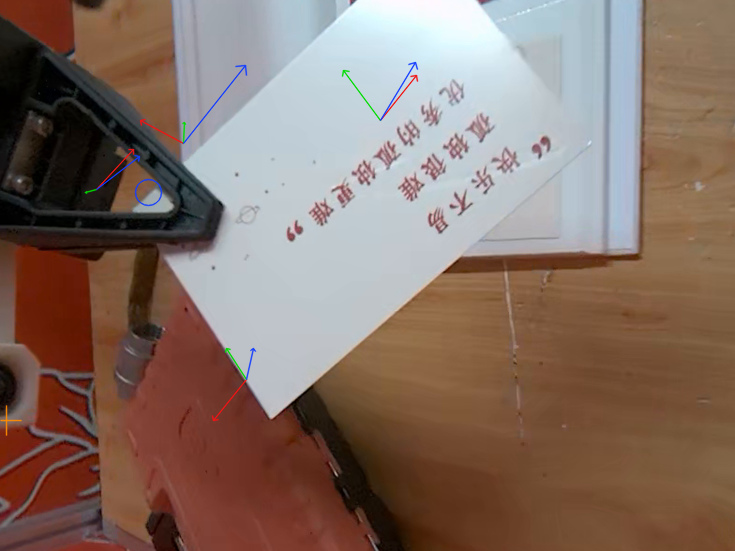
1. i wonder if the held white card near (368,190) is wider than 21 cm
No
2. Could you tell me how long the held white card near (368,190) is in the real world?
Approx. 15.0 cm
